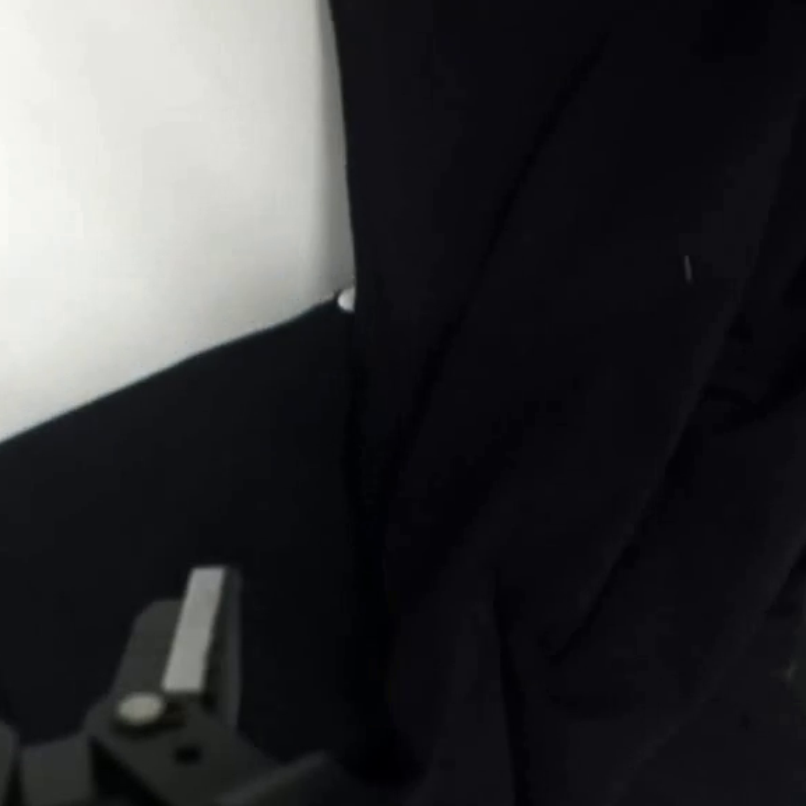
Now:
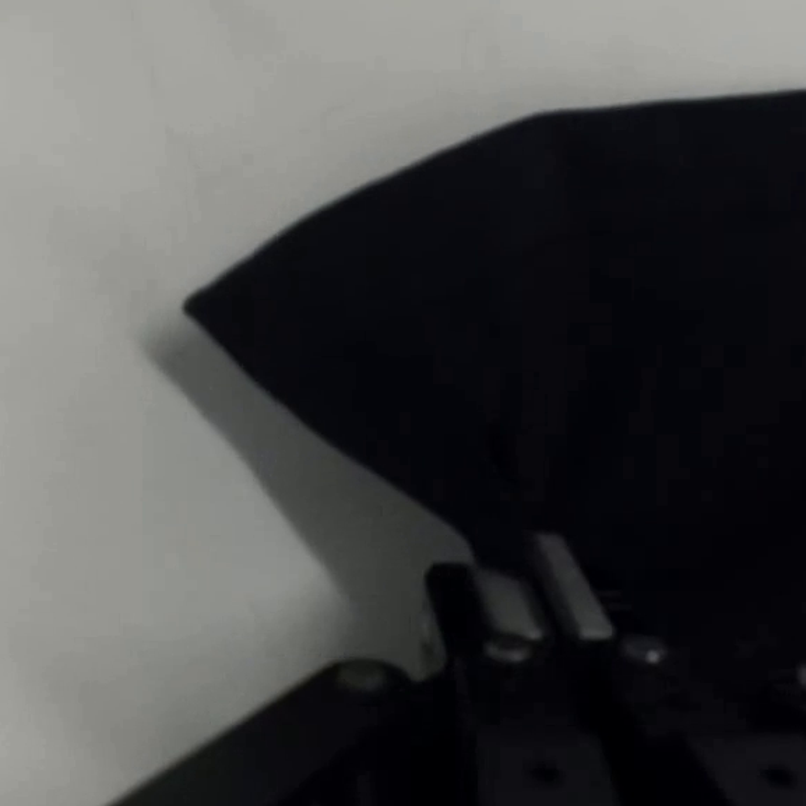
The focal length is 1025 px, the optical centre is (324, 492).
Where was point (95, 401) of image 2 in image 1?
out of view
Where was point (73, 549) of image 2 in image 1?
out of view
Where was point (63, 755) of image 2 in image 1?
out of view
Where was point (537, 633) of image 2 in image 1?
on the gripper
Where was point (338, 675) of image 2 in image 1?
on the gripper
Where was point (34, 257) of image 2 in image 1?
out of view
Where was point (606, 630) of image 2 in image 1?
on the gripper
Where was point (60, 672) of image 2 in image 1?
out of view
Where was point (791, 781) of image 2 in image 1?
on the gripper
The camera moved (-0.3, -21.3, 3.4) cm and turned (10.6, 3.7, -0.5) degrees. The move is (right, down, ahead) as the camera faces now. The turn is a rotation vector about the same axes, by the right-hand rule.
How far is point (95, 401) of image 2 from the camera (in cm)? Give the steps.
In image 1: out of view, so can't triangulate
Depth: about 17.1 cm
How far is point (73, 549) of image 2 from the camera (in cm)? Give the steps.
In image 1: out of view, so can't triangulate
Depth: about 17.9 cm
